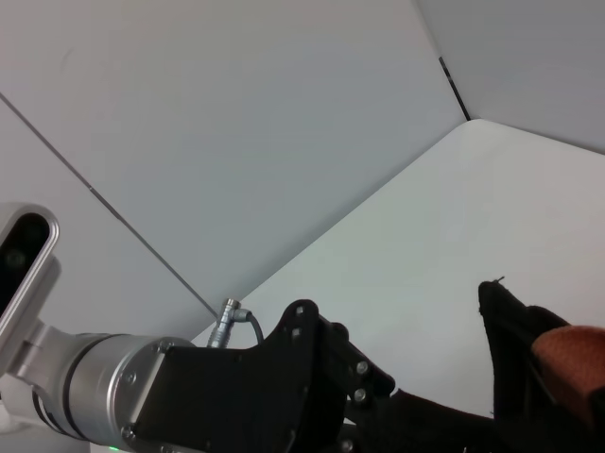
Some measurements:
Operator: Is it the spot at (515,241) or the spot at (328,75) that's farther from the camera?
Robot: The spot at (328,75), I'd say.
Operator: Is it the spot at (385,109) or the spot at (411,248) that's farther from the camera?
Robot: The spot at (385,109), I'd say.
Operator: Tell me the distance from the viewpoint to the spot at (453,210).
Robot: Maybe 60.3 centimetres.
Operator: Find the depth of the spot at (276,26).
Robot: It's 61.9 centimetres away.
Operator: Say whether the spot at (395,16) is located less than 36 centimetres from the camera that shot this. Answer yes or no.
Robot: no
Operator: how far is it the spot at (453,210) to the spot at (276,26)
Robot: roughly 27.3 centimetres
